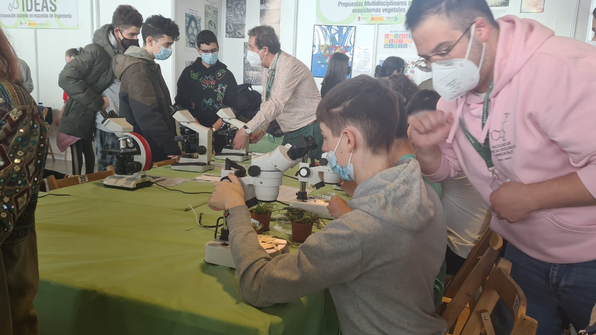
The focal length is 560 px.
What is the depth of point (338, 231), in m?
1.30
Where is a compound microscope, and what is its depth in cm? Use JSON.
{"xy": [269, 187], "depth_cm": 169.7}
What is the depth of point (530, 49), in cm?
139.9
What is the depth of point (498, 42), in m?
1.47
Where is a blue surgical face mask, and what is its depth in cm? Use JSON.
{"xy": [338, 167], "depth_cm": 154.5}
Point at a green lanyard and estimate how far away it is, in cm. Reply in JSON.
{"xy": [475, 142], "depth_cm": 157.8}
